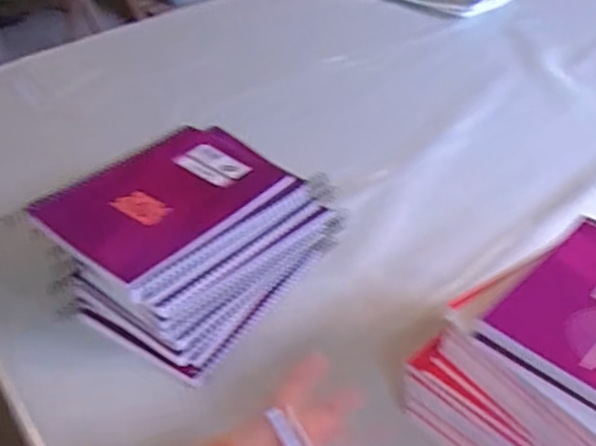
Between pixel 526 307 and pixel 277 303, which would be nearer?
pixel 526 307

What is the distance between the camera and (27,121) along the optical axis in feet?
3.554

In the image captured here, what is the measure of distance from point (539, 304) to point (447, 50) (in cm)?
72.7

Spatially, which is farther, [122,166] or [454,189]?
[454,189]

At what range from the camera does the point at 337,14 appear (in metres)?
1.322

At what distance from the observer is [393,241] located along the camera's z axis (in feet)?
2.202

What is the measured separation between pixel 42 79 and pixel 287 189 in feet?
2.292

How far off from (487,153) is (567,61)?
0.343 m

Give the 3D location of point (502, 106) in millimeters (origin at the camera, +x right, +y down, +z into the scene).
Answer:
(299, -170, 877)

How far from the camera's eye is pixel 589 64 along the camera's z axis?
987 mm

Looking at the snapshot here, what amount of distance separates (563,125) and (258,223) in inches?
20.07

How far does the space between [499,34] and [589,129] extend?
318 millimetres

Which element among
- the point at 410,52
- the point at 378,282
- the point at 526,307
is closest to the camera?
the point at 526,307

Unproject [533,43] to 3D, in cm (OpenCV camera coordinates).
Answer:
(40.8, -31.2, 103.8)

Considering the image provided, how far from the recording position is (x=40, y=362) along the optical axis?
1.822 ft

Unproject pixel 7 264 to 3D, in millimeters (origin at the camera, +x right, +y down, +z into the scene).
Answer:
(-297, 42, 613)

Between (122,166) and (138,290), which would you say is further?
(122,166)

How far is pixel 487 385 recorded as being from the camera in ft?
1.389

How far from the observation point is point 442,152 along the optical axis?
31.36 inches

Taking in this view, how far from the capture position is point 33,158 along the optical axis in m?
1.155

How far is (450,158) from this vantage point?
2.565 ft

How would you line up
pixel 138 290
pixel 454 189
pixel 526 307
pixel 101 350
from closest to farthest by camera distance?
pixel 526 307 → pixel 138 290 → pixel 101 350 → pixel 454 189

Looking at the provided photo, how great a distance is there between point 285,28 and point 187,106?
268 mm
